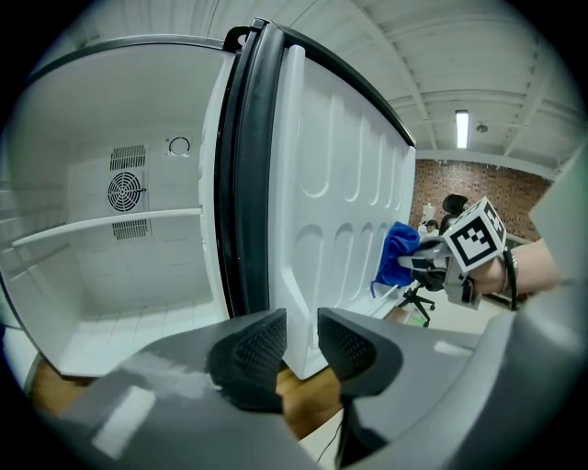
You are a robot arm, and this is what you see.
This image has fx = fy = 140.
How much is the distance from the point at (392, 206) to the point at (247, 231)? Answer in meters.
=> 0.287m
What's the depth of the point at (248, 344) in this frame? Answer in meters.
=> 0.065m
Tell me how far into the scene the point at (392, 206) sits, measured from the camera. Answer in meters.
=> 0.255m
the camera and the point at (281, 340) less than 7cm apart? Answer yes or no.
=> no
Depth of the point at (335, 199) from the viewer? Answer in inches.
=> 6.3in
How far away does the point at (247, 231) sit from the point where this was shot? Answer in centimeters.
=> 10.5cm
